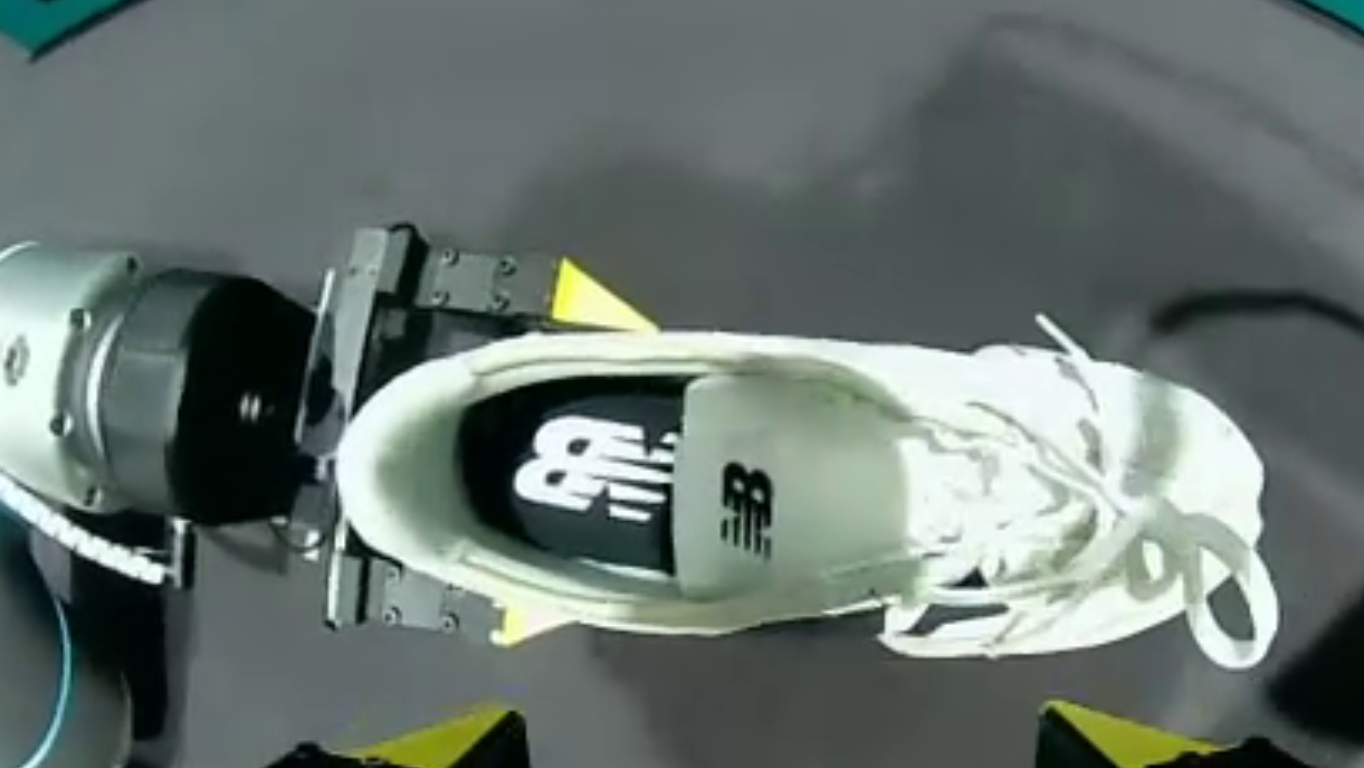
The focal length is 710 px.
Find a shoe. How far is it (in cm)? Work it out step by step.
Position in the image: (1023, 498)
Opposite edges: (803, 617), (814, 342)
Size in pixels = sqrt((814 - 803)^2 + (617 - 342)^2) = 275 px
Physical size: about 6.6 cm
Distance = focal length * physical size / size in pixels = 710 * 6.6 / 275 = 17.0 cm
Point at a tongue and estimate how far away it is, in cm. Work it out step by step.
Position in the image: (792, 481)
Opposite edges: (675, 487), (903, 487)
Size in pixels = 903 - 675 = 228 px
Physical size: about 5.7 cm
Distance = focal length * physical size / size in pixels = 710 * 5.7 / 228 = 17.8 cm
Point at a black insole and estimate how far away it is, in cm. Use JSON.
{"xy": [561, 461], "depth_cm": 21.2}
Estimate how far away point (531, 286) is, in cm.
21.1
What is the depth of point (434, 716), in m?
0.259
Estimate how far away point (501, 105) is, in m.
0.248
